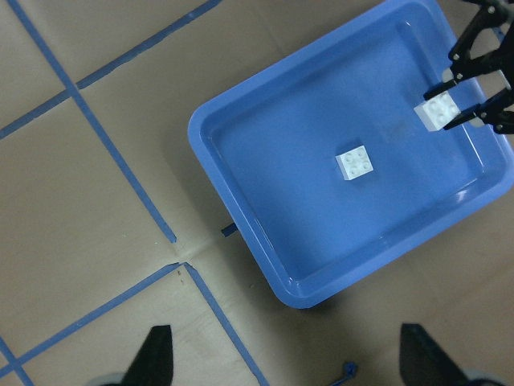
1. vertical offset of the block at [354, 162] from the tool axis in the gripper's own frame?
Up: 0.065 metres
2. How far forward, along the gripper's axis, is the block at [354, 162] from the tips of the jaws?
0.292 metres
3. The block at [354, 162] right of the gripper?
Yep
